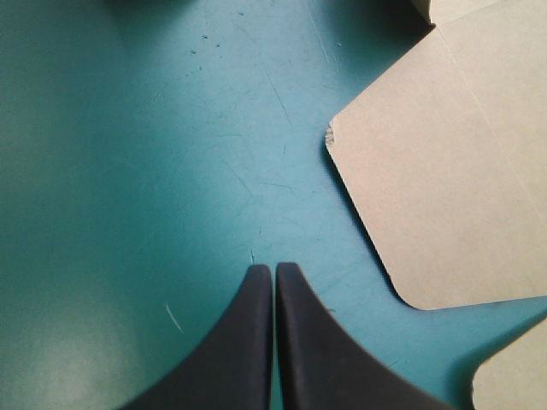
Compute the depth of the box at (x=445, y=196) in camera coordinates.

around 0.265 meters

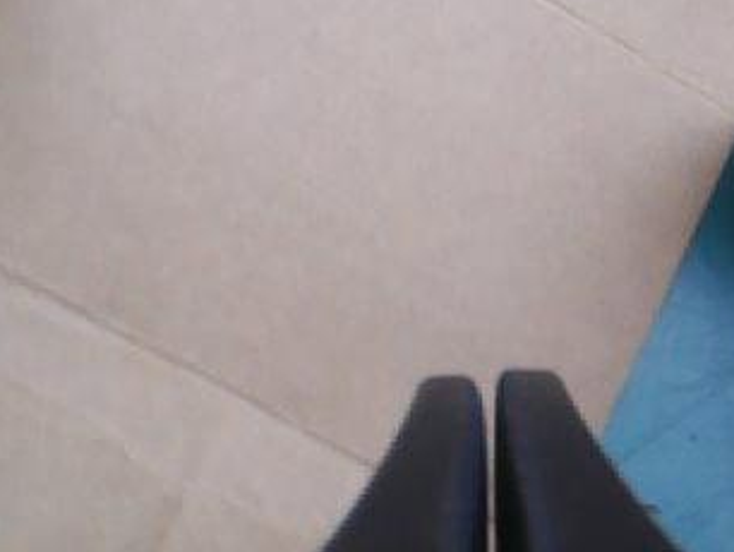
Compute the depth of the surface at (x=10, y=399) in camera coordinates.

around 0.254 meters

